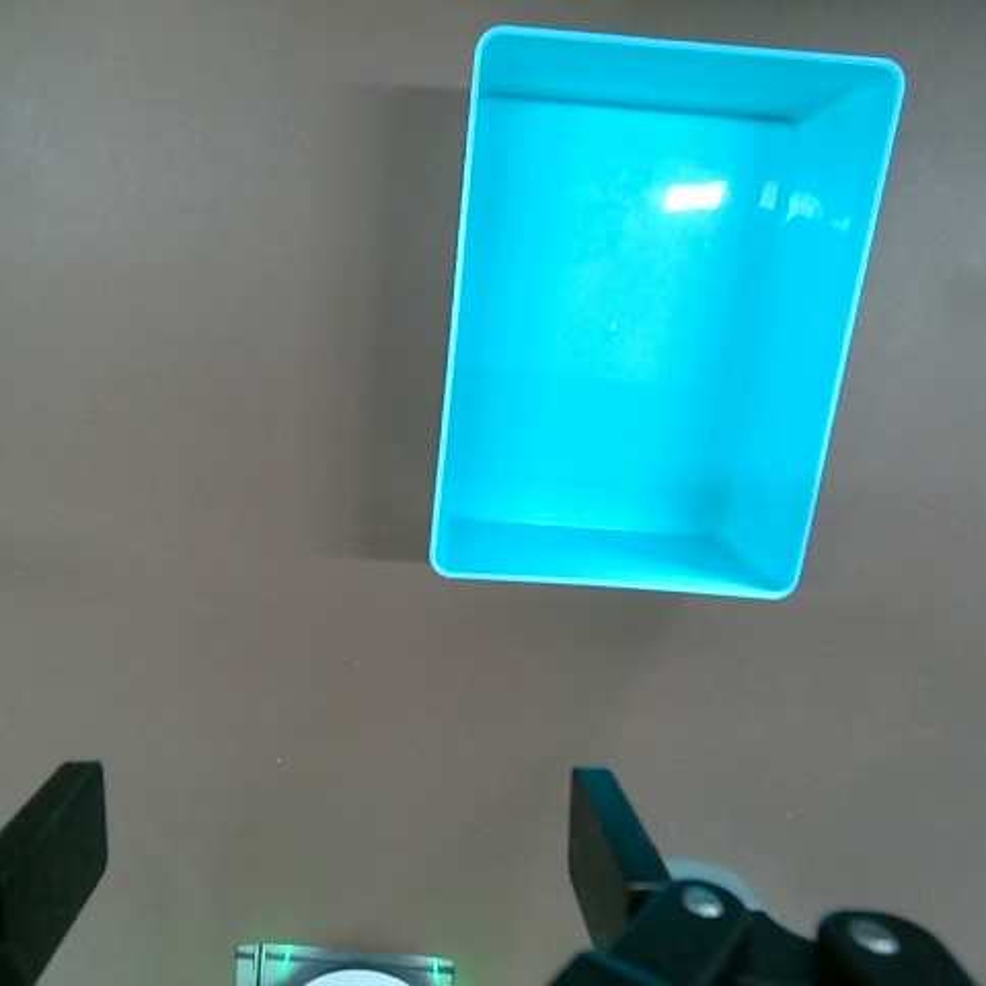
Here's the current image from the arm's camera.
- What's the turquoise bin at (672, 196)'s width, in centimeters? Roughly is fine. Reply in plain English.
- To fit around the turquoise bin at (672, 196), the fingers should spread 25 cm.
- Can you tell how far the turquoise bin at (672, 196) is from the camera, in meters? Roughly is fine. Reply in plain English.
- The z-distance from the camera to the turquoise bin at (672, 196) is 0.55 m.
